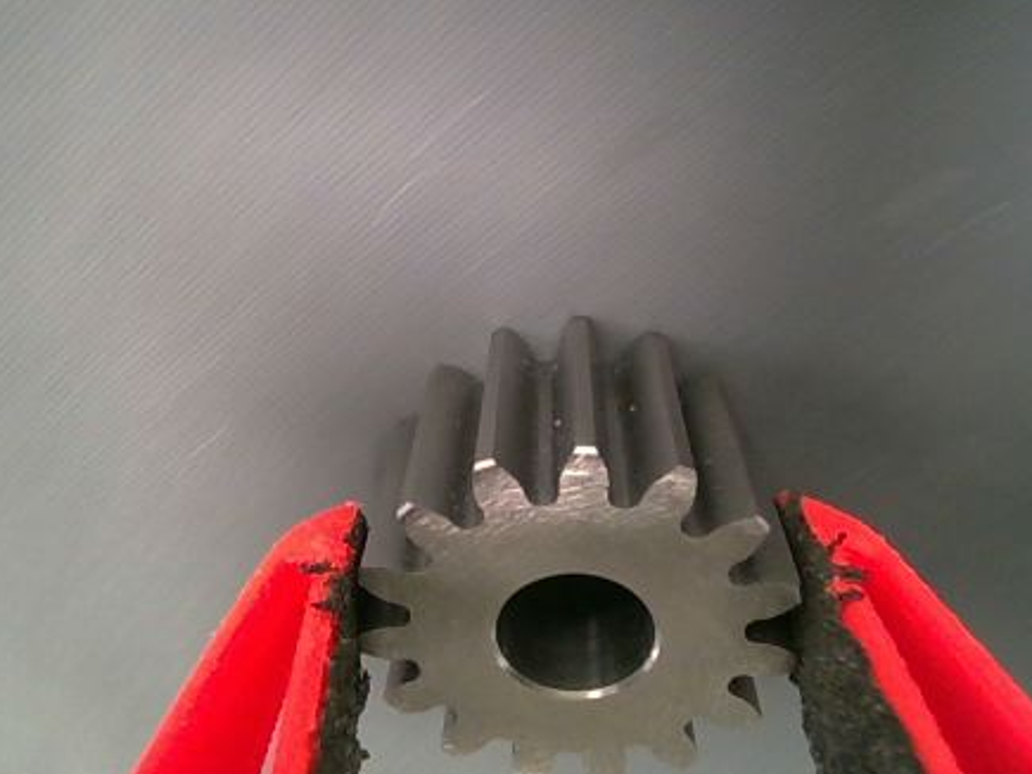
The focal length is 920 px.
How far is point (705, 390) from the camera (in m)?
0.099
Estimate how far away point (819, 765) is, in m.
0.082
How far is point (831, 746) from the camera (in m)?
0.077
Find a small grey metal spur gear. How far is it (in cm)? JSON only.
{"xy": [582, 611], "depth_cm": 9.3}
